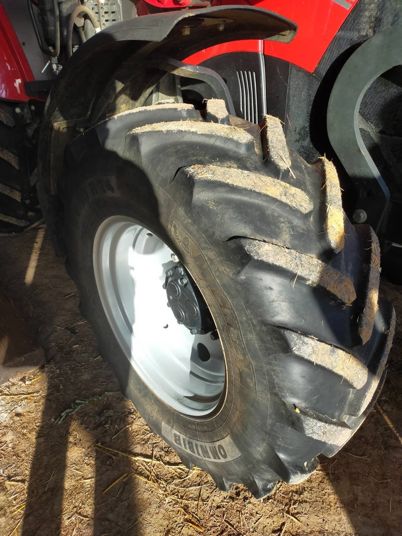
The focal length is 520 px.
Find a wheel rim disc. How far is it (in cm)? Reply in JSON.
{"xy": [154, 320], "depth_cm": 190.3}
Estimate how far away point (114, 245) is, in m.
1.74
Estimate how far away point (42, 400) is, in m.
1.96
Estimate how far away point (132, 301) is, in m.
1.89
